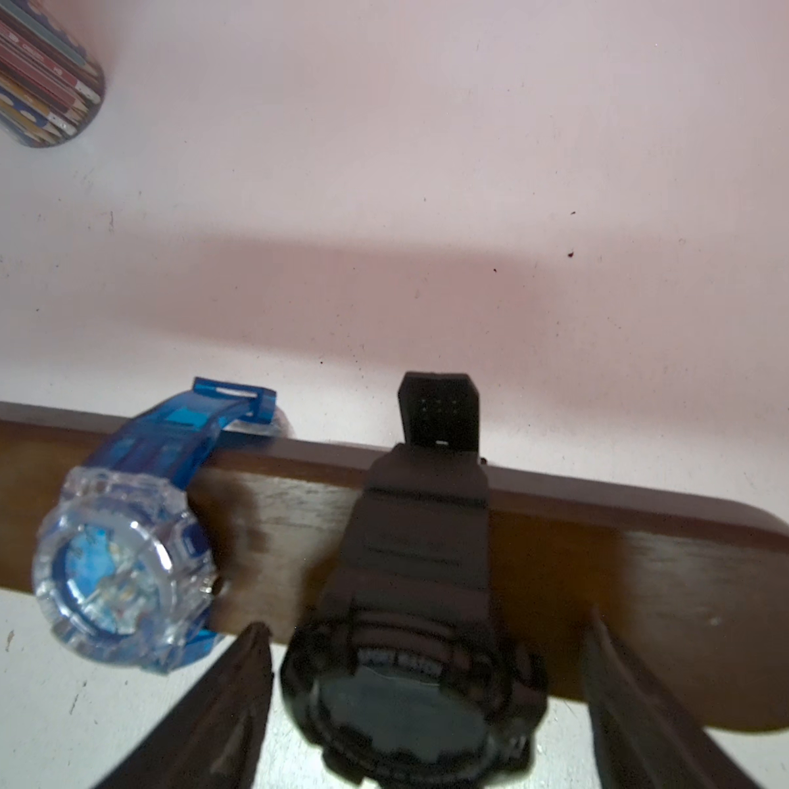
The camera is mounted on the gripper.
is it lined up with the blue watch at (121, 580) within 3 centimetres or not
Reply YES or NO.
NO.
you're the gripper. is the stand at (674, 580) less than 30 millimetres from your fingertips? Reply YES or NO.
NO.
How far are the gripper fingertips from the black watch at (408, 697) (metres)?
The fingertips are 0.019 metres from the black watch at (408, 697).
